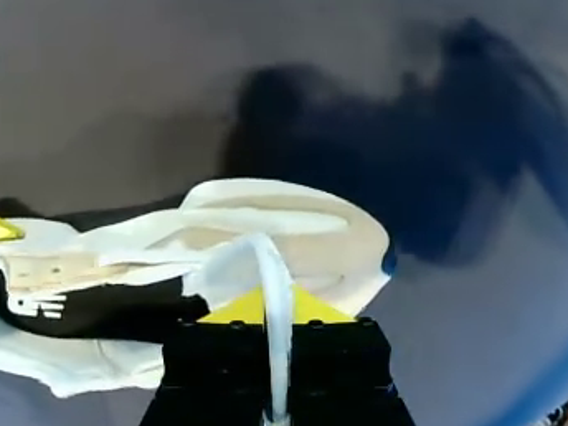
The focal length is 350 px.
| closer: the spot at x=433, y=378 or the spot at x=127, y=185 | the spot at x=127, y=185 |
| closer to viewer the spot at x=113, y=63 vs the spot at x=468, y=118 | the spot at x=113, y=63 |
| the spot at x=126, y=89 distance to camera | 19.6 cm |
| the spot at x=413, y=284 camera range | 25.0 cm |
